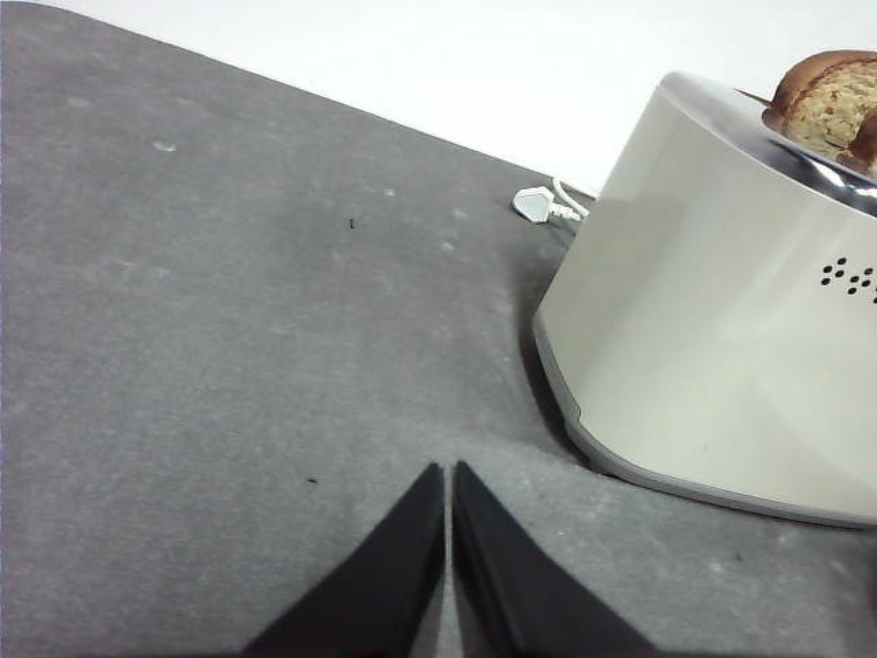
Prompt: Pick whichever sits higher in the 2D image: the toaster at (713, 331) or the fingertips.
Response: The toaster at (713, 331) is higher in the 2D image.

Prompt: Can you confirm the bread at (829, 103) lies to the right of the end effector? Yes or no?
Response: Yes.

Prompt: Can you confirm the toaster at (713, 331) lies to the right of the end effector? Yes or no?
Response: Yes.

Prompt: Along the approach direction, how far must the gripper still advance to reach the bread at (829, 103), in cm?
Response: About 23.0 cm, forward only.

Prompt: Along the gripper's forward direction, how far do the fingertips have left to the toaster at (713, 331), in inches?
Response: Close to 5.9 in.

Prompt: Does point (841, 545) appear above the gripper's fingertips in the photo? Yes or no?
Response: No.

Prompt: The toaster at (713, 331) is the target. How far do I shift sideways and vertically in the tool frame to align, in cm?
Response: It's 11.4 cm right and 2.4 cm down.

